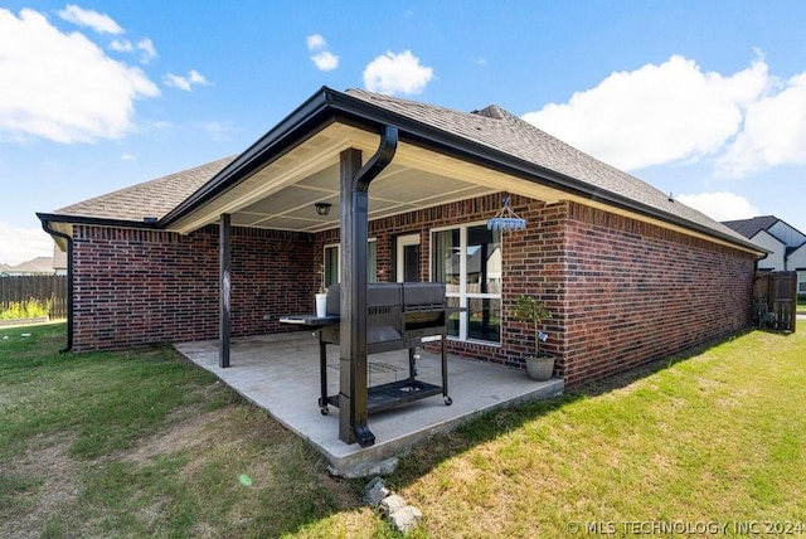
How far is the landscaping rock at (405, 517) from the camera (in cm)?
254.5
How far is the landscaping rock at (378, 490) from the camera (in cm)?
277.0
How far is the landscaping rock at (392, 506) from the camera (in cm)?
264.5
